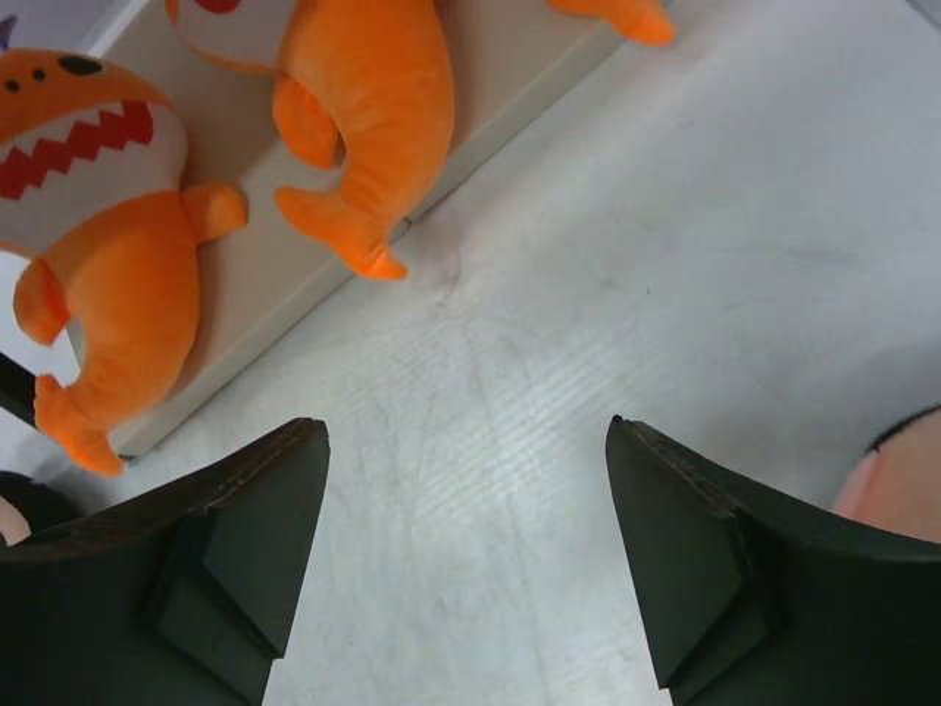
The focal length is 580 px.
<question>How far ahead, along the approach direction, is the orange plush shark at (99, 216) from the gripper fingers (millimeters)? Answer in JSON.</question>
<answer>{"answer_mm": 149}</answer>
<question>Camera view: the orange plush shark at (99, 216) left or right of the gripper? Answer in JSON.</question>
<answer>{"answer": "left"}</answer>
